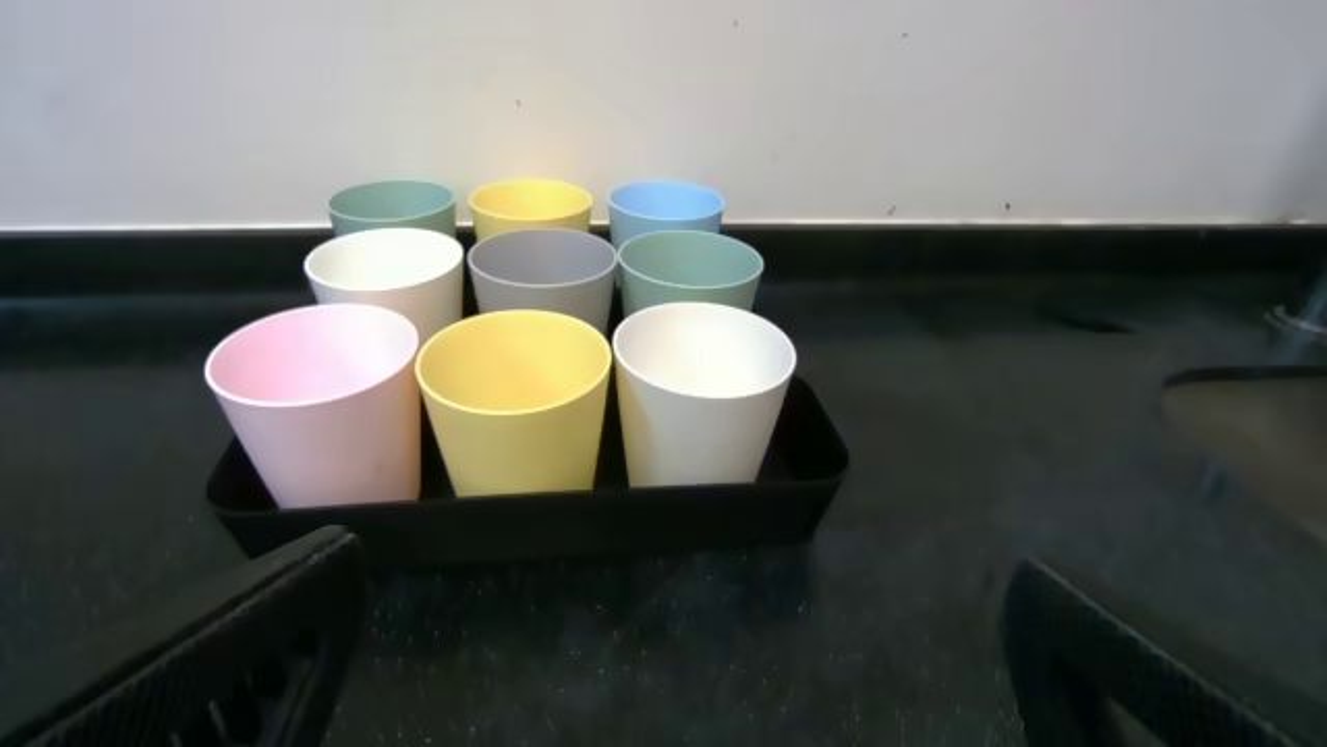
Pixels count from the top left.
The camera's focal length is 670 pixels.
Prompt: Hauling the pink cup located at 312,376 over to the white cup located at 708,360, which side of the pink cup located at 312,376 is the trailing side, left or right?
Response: left

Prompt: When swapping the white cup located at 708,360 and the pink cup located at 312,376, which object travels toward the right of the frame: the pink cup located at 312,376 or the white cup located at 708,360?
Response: the pink cup

